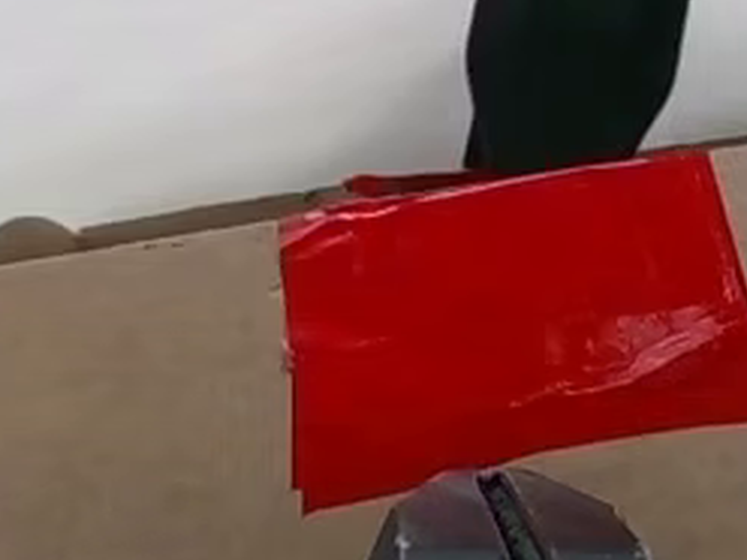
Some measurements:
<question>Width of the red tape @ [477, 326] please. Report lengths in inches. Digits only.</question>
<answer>1.8</answer>
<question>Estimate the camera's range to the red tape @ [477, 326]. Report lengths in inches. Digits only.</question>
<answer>4.8</answer>
